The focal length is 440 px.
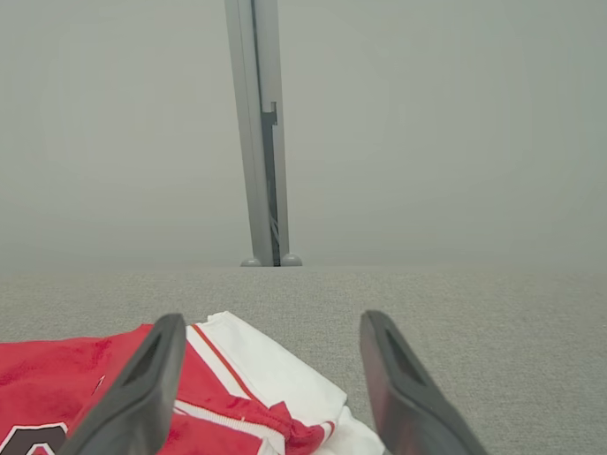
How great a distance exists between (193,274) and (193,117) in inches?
12.89

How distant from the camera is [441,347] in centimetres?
33.7

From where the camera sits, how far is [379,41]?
2.194 ft

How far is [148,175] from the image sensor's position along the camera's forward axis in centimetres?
74.2

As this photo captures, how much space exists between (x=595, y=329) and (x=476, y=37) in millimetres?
455

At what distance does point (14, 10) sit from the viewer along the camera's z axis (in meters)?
0.651

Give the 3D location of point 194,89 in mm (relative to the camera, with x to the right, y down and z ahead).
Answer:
(-168, -209, 691)

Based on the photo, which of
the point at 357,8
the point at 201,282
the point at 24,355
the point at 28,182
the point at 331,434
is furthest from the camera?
the point at 28,182

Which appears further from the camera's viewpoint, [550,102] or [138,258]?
[138,258]

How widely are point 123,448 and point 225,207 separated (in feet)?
2.325

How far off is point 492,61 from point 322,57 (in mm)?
240

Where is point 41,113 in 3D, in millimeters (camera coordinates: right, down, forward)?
(-428, -186, 706)

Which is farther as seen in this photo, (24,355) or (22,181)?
(22,181)

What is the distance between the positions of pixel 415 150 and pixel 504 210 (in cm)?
18.3

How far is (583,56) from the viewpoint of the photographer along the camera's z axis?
0.666 metres

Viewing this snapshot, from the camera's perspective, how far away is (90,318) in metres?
0.383

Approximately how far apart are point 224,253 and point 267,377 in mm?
548

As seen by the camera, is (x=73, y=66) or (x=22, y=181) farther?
(x=22, y=181)

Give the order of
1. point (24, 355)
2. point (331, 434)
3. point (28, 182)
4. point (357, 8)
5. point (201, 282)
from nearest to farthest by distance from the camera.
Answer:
1. point (331, 434)
2. point (24, 355)
3. point (201, 282)
4. point (357, 8)
5. point (28, 182)

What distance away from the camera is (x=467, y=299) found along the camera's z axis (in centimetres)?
41.2

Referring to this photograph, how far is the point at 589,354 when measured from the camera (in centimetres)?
33.4

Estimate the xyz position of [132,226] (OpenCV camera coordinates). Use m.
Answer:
(-0.310, -0.002, 0.776)

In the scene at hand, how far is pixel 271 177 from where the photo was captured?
0.754 meters
